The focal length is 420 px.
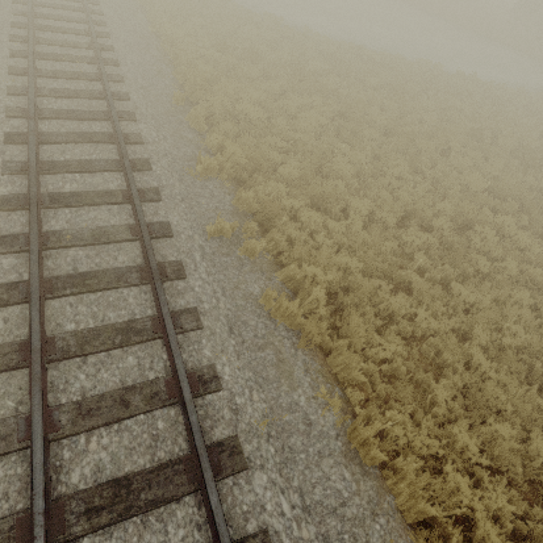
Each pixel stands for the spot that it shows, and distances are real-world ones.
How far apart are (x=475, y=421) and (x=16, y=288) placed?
7235 millimetres

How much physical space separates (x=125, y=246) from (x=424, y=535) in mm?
5979

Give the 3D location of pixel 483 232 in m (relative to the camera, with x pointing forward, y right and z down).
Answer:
(10.60, 5.65, -1.07)

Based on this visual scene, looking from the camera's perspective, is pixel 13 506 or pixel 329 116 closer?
pixel 13 506

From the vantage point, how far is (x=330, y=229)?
9278 mm

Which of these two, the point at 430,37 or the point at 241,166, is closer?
the point at 241,166

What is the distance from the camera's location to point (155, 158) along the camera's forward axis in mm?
9060

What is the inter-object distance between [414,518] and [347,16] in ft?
92.5

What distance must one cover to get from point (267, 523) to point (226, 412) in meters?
1.32

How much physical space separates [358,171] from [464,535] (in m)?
8.51

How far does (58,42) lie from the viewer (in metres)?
11.7

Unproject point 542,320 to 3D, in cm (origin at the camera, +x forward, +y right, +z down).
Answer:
(801, 542, 95)

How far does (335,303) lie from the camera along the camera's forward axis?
8094mm

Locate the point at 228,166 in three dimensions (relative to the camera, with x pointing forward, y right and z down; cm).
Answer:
(939, -94, -240)

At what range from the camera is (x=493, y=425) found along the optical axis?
21.2 ft

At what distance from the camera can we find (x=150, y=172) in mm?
8693

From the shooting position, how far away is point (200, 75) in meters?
12.3

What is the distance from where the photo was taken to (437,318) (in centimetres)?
816

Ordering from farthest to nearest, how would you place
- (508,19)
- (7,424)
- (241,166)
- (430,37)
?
(508,19) → (430,37) → (241,166) → (7,424)

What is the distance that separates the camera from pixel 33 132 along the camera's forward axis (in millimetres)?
8434

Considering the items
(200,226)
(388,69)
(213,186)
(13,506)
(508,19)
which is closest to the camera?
(13,506)
